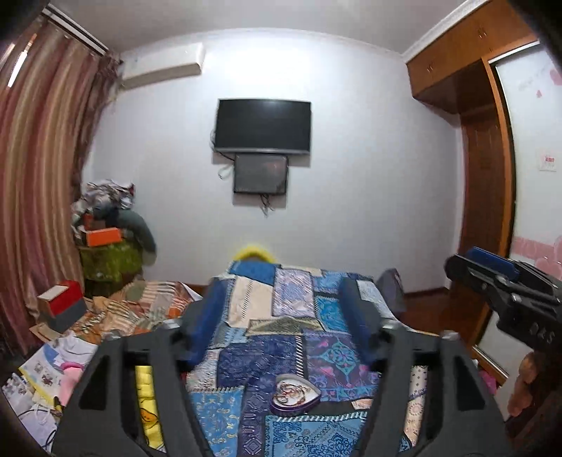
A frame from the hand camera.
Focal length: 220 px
> I want to know how far the surface at (336, 227) is from the surface at (250, 68).
5.1 ft
> Which is the closer of the two, the surface at (385, 212) or the heart-shaped jewelry tin at pixel (294, 394)?
The heart-shaped jewelry tin at pixel (294, 394)
> Give me the direct distance from the surface at (236, 98) to the surface at (385, 212).
5.1 ft
> Give me the range from the camera to the surface at (266, 255).
5.6 ft
